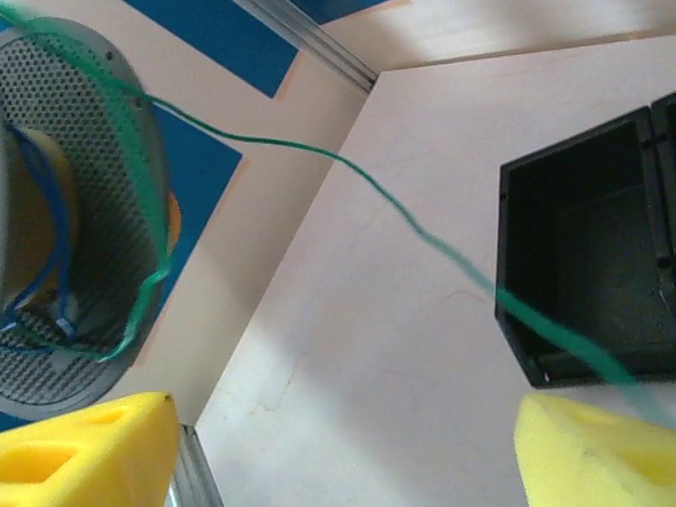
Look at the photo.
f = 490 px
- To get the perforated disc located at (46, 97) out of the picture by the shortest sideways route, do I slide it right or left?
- left
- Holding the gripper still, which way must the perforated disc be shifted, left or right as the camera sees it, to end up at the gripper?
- right
